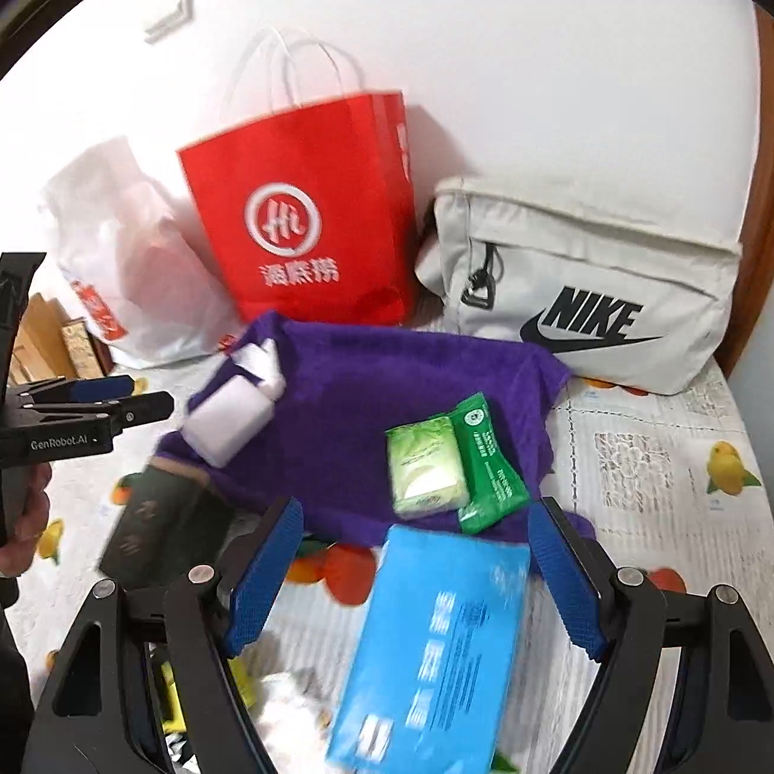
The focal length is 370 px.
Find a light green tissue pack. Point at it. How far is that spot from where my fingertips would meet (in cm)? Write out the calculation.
Where the fingertips would meet: pixel (419, 505), depth ~ 12.9 cm
Light green tissue pack: pixel (424, 465), depth ~ 26.9 cm
Forward = object depth - fingertip depth = 26.9 - 12.9 = 14.0 cm
Right of the fingertips ~ 0.4 cm
Down from the fingertips ~ 0.8 cm
Total distance = sqrt(forward**2 + right**2 + down**2) = sqrt(14.0**2 + 0.4**2 + 0.8**2) = 14.0 cm
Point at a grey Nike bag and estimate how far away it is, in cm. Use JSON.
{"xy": [587, 292], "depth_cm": 29.8}
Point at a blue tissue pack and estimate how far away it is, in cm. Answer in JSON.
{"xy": [439, 649], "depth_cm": 16.2}
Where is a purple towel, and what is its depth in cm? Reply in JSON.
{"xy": [385, 393], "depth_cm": 36.4}
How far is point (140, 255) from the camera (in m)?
0.314
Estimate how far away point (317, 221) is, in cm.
33.0
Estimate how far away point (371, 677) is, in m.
0.156
